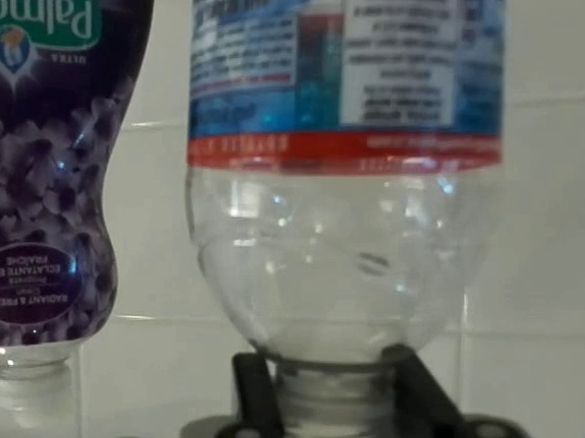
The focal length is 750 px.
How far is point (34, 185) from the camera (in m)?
0.252
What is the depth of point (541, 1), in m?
0.331
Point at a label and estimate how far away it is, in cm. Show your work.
Pixel: (348, 25)
Opposite edges: (192, 55), (503, 55)
Size in the image = 503 - 192 = 311 px
Physical size ≈ 5.7 cm
Distance from the camera = focal length * physical size / size in the image = 750 * 5.7 / 311 = 13.7 cm
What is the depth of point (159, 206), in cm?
41.6
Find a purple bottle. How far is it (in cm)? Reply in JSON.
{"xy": [9, 15], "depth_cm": 24.2}
